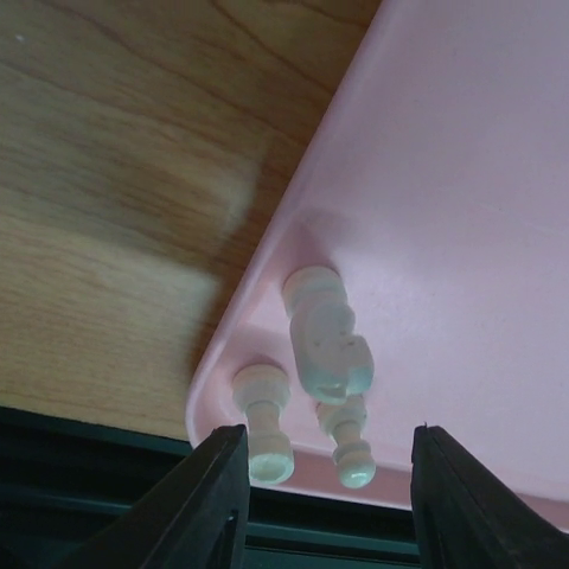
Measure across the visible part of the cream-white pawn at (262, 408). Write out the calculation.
True span: about 3.2 cm
Opposite edges: (259, 366), (270, 484)
Span in the image = sqrt((270 - 259)^2 + (484 - 366)^2) = 119 px
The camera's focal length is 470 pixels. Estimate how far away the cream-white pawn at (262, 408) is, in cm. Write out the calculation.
Distance = focal length * true span / span in the image = 470 * 3.2 / 119 = 12.6 cm
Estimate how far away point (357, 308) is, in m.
0.133
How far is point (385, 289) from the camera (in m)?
0.131
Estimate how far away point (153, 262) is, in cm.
11.5
